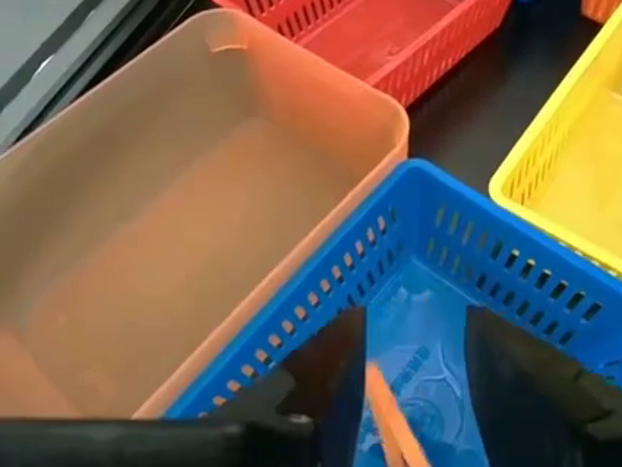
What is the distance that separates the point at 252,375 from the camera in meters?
0.181

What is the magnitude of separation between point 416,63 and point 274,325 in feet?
0.482

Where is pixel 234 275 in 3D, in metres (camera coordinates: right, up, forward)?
(-0.036, -0.021, 0.239)

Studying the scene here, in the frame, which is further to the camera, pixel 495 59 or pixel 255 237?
pixel 495 59

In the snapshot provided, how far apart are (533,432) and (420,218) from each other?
14.4 cm

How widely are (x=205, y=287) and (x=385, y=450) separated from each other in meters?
0.113

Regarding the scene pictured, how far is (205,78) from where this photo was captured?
25.5 cm

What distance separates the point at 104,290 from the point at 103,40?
17.0 centimetres

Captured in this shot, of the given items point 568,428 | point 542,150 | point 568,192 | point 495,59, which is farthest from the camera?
point 495,59

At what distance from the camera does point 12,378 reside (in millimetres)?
207

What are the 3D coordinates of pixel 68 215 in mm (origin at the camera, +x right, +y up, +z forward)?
(-114, 8, 243)

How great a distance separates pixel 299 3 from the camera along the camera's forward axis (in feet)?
0.965

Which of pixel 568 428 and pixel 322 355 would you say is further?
pixel 322 355

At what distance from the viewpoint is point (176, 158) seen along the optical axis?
10.58 inches

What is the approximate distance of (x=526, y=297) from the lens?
0.187 m

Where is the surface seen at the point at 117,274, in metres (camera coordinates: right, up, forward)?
(-0.095, -0.021, 0.250)

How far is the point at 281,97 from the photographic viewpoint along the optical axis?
25.4 centimetres

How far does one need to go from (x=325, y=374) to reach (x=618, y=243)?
203mm

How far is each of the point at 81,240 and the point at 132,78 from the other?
3.36 inches

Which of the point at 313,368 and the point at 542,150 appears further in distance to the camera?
the point at 542,150

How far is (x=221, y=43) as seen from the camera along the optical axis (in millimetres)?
246

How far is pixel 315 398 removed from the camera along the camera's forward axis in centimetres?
6.3

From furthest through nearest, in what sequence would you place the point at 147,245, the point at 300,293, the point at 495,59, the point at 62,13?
the point at 62,13
the point at 495,59
the point at 147,245
the point at 300,293
